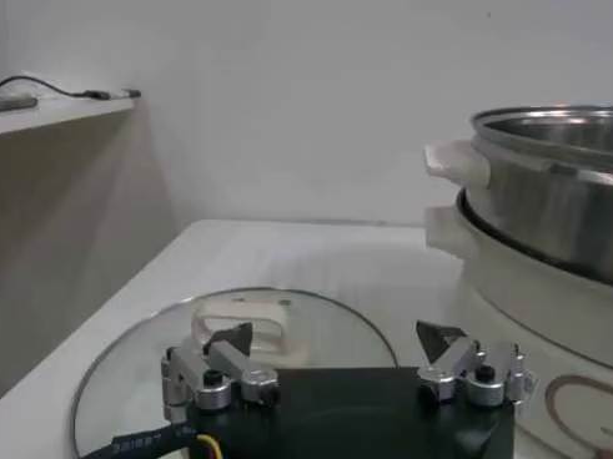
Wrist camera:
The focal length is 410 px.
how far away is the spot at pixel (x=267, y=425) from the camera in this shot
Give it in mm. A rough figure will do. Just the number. 139
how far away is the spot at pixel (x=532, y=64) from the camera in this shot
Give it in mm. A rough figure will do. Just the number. 583
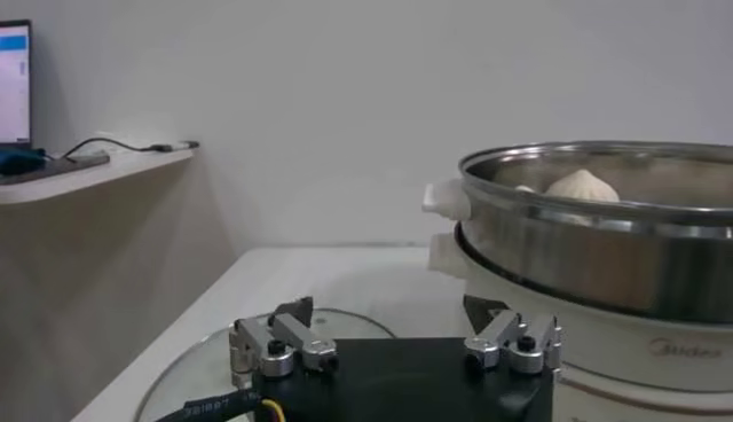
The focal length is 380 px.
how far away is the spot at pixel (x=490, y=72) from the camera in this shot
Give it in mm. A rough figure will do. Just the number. 636
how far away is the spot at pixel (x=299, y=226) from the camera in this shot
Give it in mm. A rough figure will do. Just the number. 766
